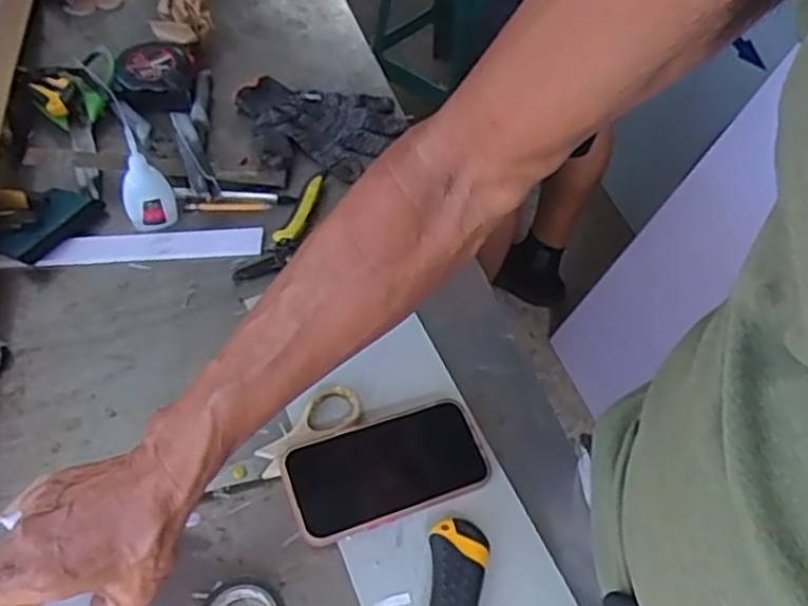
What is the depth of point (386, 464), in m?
0.545
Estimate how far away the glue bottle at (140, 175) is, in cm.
67.1
